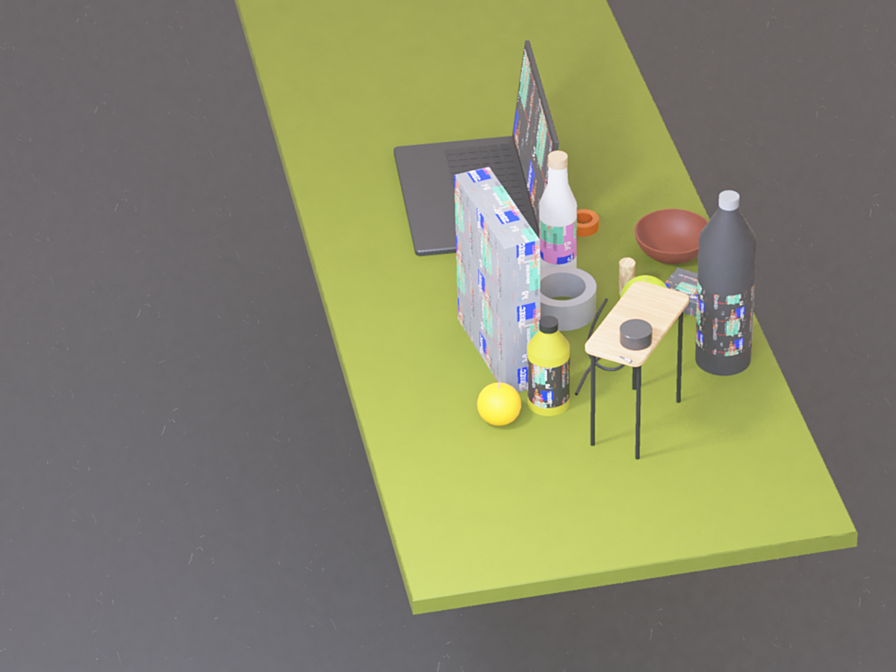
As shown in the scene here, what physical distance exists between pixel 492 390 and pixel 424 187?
63.1cm

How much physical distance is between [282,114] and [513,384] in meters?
0.895

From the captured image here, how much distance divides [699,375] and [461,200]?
46.3cm

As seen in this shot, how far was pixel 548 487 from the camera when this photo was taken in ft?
15.628

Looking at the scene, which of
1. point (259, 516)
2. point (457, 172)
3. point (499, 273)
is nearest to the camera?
point (499, 273)

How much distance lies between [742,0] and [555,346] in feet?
8.757

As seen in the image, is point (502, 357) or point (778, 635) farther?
point (778, 635)

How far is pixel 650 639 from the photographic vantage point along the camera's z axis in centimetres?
561.9

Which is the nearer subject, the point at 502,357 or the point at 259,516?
the point at 502,357

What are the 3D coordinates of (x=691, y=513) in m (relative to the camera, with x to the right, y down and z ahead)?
(0.360, 0.263, 4.710)

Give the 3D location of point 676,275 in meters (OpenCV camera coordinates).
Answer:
(0.370, -0.098, 5.138)

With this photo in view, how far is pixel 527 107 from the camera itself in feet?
17.594

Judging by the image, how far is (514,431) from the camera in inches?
191.79

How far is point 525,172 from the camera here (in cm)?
538.0

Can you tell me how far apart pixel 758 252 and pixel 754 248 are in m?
1.698

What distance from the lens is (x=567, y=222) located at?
5.102 metres

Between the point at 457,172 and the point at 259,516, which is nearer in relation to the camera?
the point at 457,172

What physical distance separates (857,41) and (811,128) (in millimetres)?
377

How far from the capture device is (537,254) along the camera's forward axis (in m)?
4.802

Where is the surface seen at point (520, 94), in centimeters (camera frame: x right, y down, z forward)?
(12.3, -41.2, 542.9)

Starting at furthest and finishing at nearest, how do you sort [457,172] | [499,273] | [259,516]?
[259,516], [457,172], [499,273]

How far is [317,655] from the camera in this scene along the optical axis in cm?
560.4

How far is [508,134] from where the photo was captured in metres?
5.527
